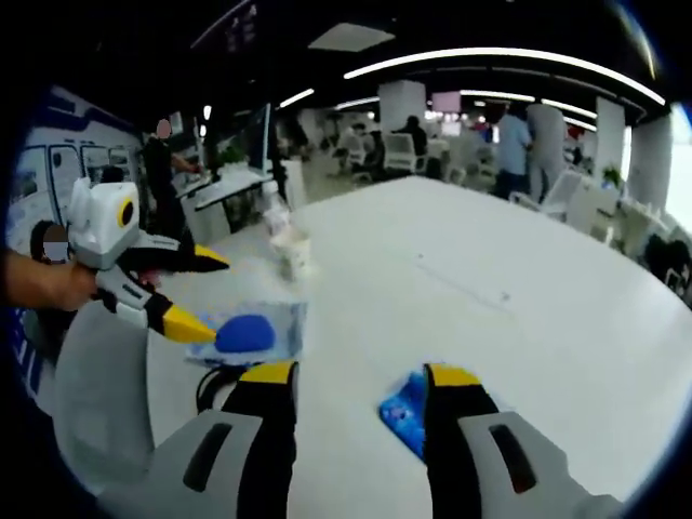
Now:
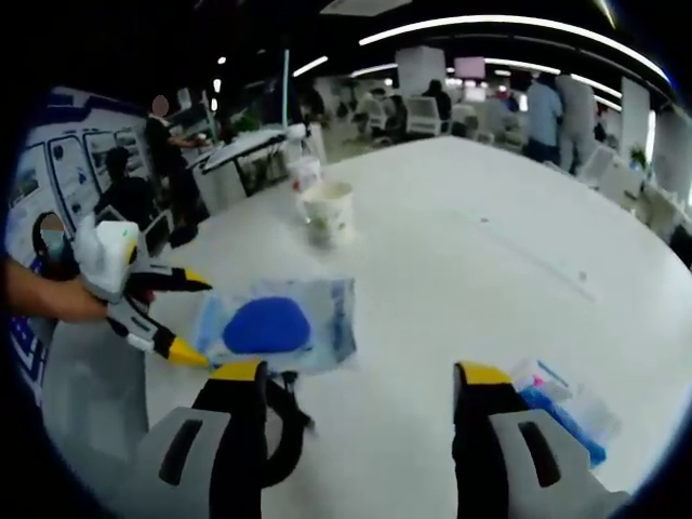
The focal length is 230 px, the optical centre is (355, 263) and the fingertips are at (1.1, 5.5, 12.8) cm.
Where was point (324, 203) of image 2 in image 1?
[288, 247]
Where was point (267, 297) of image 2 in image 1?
[246, 315]
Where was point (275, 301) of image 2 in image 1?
[251, 317]
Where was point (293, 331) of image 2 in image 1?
[263, 339]
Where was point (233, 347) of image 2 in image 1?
[219, 348]
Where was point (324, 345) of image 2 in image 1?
[284, 350]
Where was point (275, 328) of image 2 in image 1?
[250, 336]
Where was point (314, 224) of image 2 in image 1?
[281, 261]
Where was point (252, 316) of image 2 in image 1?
[234, 327]
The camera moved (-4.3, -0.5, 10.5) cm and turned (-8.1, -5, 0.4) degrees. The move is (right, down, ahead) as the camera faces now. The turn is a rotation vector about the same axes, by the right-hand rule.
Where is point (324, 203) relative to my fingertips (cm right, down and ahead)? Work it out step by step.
Same point in image 1: (288, 247)
Lens distortion: too large to triangulate
Depth ~ 28.9 cm
Right of the camera ~ -4.0 cm
Down from the camera ~ -7.7 cm
From the fingertips = (right, down, depth) - fingertips = (-4.0, -7.7, 28.9) - (1.1, 5.5, 12.8) = (-5.1, -13.2, 16.1) cm
Between the fingers? no
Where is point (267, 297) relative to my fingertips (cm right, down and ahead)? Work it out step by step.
Same point in image 1: (246, 315)
Lens distortion: too large to triangulate
Depth ~ 27.5 cm
Right of the camera ~ -11.2 cm
Down from the camera ~ 4.4 cm
From the fingertips = (right, down, depth) - fingertips = (-11.2, 4.4, 27.5) - (1.1, 5.5, 12.8) = (-12.3, -1.1, 14.7) cm
Between the fingers? no
